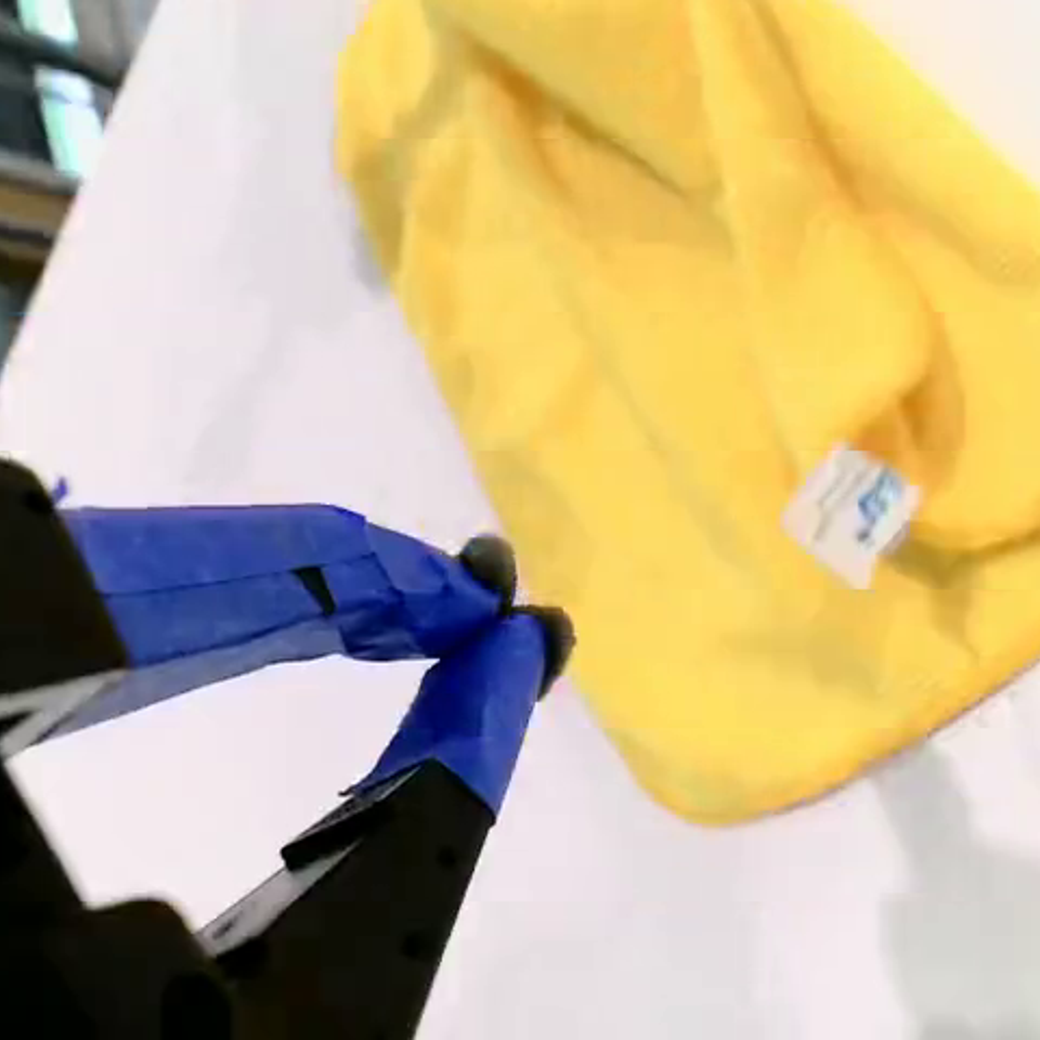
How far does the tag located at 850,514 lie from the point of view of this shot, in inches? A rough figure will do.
around 10 in
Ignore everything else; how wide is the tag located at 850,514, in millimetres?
around 29 mm
